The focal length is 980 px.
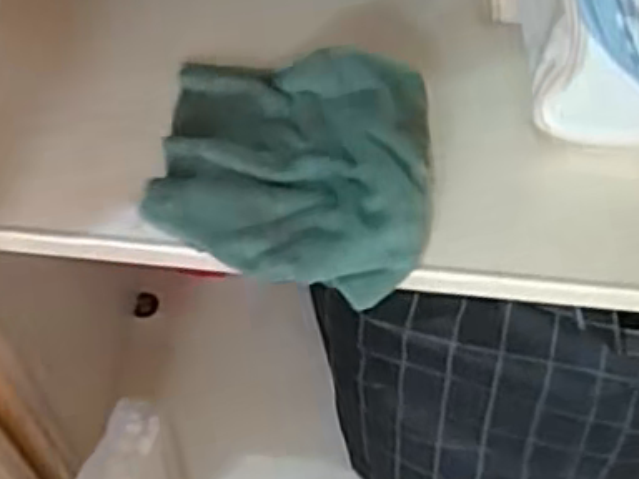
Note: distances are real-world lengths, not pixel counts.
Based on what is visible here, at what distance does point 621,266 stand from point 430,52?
186mm

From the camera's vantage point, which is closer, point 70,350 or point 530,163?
point 530,163

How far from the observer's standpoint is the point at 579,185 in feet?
1.729

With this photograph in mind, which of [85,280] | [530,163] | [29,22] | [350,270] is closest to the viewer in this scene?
[350,270]

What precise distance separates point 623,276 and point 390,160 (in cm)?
13.1

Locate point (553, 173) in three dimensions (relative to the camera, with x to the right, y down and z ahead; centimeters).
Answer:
(12.7, -3.6, 53.4)

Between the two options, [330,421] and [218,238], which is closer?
[218,238]

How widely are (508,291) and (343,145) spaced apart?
0.113 m

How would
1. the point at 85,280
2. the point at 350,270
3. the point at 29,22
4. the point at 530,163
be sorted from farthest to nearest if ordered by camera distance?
the point at 85,280 > the point at 29,22 > the point at 530,163 > the point at 350,270

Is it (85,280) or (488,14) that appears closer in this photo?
(488,14)

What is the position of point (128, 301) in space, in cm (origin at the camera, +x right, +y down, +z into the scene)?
(-19.1, 6.2, 98.4)

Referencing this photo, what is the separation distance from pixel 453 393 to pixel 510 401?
1.52 inches

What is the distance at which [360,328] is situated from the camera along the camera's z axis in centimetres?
67.3

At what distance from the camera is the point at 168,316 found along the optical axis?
3.245 ft

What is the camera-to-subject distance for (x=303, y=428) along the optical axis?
97.7 cm

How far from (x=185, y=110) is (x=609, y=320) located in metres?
0.289

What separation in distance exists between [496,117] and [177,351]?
530 mm

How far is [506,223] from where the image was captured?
20.74 inches

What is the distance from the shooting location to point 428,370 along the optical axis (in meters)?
0.681

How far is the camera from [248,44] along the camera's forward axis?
0.632 m

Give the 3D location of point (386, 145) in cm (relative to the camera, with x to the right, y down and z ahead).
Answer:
(3.5, -4.9, 50.2)

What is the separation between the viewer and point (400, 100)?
1.745 feet

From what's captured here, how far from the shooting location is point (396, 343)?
2.213ft
